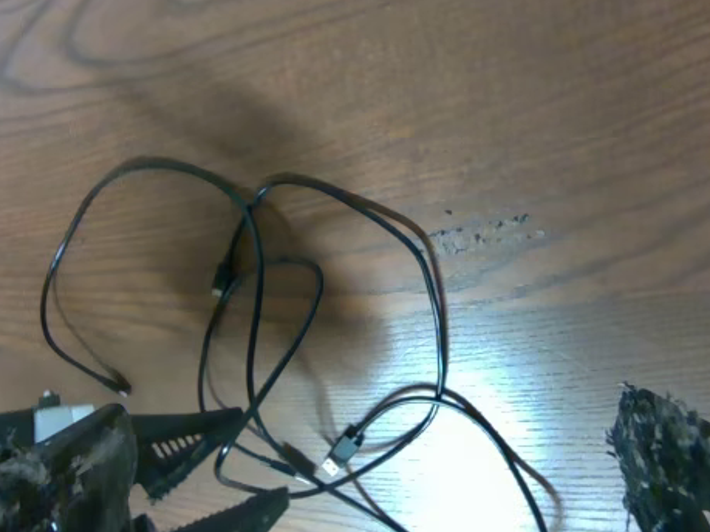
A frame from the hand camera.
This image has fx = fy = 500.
Q1. Left/right offset of the small plug at (x=350, y=443) with respect to the end effector in cm?
A1. left 0.9 centimetres

Q2. How far past the fingertips, in the pointing direction, is the small plug at (x=350, y=443)?
(A) 9.5 centimetres
(B) 20.8 centimetres
A2. (B) 20.8 centimetres

